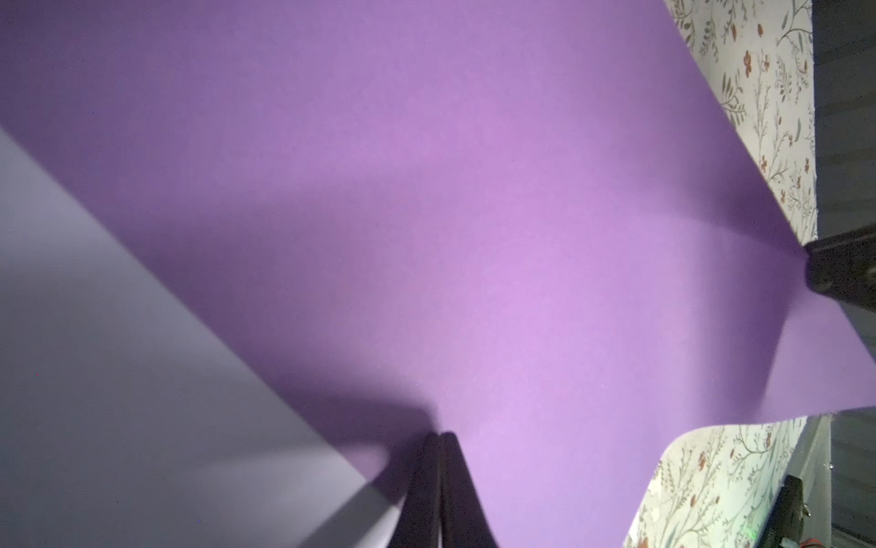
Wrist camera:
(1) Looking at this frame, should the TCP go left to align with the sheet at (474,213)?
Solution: no
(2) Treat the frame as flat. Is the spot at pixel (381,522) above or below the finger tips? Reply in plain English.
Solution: In the frame, the spot at pixel (381,522) is below the finger tips.
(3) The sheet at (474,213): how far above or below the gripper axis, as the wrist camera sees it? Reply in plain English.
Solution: The up/down move of the end effector in its own frame that lines it up with the sheet at (474,213) is 2.4 inches up.
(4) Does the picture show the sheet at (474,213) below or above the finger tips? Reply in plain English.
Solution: In the picture, the sheet at (474,213) is above the finger tips.
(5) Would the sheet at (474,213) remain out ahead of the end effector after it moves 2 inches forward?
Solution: no
